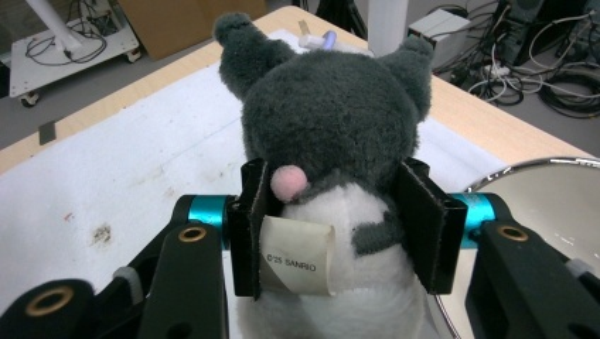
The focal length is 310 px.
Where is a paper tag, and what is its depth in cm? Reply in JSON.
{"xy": [296, 242], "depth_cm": 7.3}
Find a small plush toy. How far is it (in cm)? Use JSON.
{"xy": [344, 158], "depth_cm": 8.1}
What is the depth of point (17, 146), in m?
0.42
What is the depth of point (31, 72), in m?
1.61
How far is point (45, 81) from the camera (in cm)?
153.8
